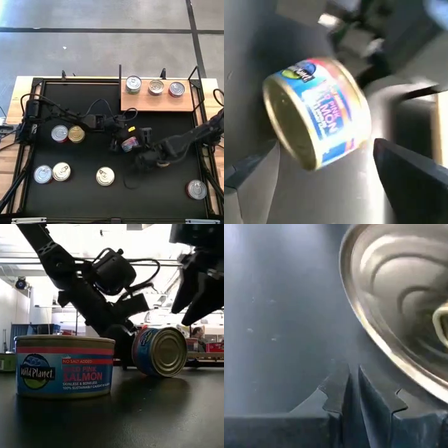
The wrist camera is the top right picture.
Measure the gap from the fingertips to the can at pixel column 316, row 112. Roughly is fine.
2 cm
